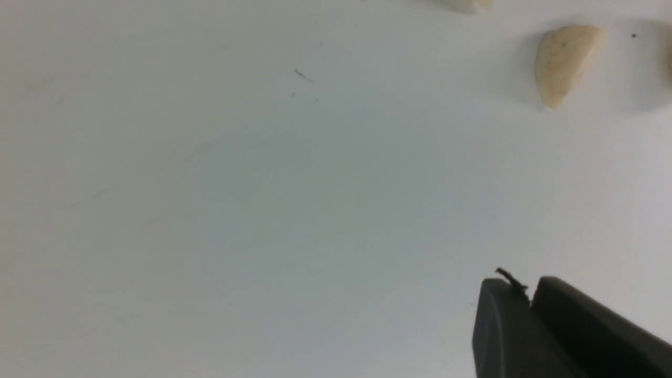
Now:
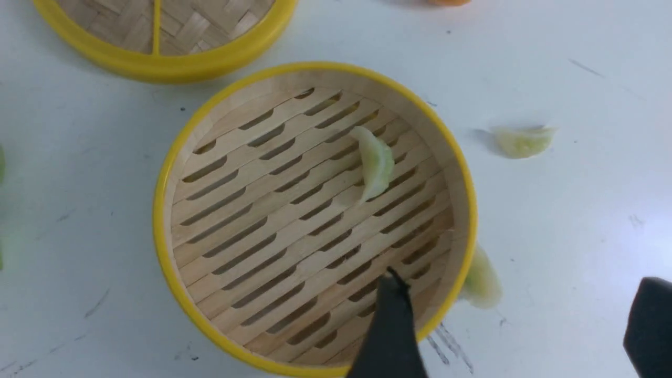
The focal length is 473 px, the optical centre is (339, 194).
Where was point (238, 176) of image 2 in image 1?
out of view
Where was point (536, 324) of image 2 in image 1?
out of view
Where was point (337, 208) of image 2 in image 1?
out of view
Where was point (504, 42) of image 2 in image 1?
out of view
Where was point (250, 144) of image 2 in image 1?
out of view
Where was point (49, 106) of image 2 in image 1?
out of view
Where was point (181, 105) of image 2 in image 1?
out of view
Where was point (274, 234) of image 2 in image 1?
out of view
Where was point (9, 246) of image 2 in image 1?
out of view
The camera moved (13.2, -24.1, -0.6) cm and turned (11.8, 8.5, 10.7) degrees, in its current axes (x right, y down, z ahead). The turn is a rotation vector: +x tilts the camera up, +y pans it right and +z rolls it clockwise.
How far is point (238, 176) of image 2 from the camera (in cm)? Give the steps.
Same point in image 1: out of view, so can't triangulate
Estimated depth ≈ 34.8 cm
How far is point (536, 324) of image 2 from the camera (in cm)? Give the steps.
Same point in image 1: out of view, so can't triangulate
Estimated depth ≈ 40.5 cm
